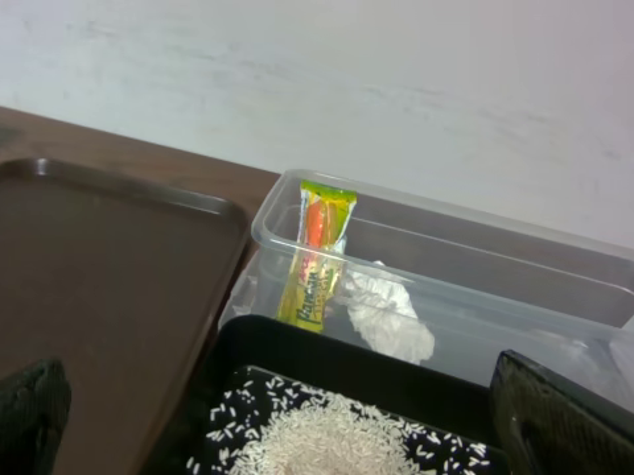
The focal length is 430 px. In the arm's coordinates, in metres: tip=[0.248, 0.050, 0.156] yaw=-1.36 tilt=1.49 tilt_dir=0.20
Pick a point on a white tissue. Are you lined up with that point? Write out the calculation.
White tissue: pixel (390, 329)
Where the gripper would land if lowered straight down: below the image
Gap right in the image ~ 0.108 m
Gap up in the image ~ 0.186 m
Image right, in the arm's axes = (cos(yaw), sin(yaw)) = (cos(-1.36), sin(-1.36)) = (0.209, -0.978)
Image up, in the arm's axes = (-sin(yaw), cos(yaw)) = (0.978, 0.209)
Move = gap right * image right + gap up * image up = 0.108 * (0.209, -0.978) + 0.186 * (0.978, 0.209) = (0.204, -0.067) m
New position = tip + move = (0.248, 0.050) + (0.204, -0.067) = (0.452, -0.017) m
Distance to move = sqrt(0.204**2 + (-0.067)**2) = 0.215 m
Lined up (within 0.02 m)? 0.215 >= 0.02, so no
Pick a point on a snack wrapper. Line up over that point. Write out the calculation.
Snack wrapper: pixel (329, 202)
Where the gripper would land if lowered straight down: below the image
Gap right in the image ~ 0.054 m
Gap up in the image ~ 0.253 m
Image right, in the arm's axes = (cos(yaw), sin(yaw)) = (cos(-1.36), sin(-1.36)) = (0.209, -0.978)
Image up, in the arm's axes = (-sin(yaw), cos(yaw)) = (0.978, 0.209)
Move = gap right * image right + gap up * image up = 0.054 * (0.209, -0.978) + 0.253 * (0.978, 0.209) = (0.259, 0.000) m
New position = tip + move = (0.248, 0.050) + (0.259, 0.000) = (0.507, 0.050) m
Distance to move = sqrt(0.259**2 + 0.000**2) = 0.259 m
Already lined up (within 0.02 m)? 0.259 >= 0.02, so no
